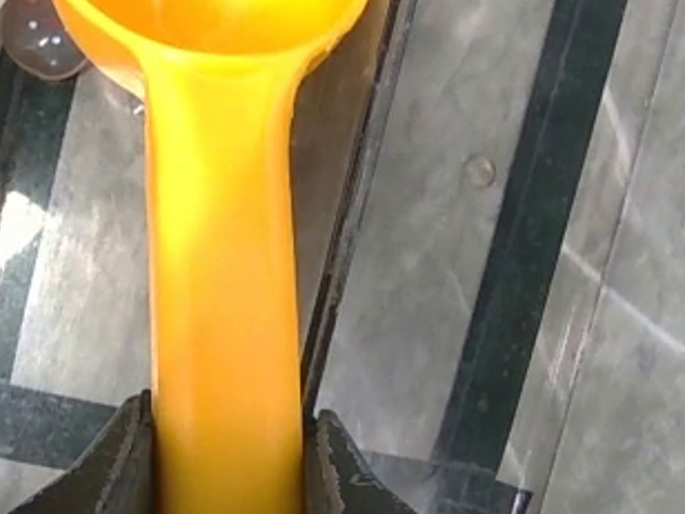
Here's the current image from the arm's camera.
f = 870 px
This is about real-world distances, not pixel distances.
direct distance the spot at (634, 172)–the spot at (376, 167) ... 64 mm
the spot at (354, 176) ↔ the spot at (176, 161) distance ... 76 mm
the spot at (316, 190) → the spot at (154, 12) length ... 59 mm
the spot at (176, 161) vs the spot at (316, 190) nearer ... the spot at (176, 161)
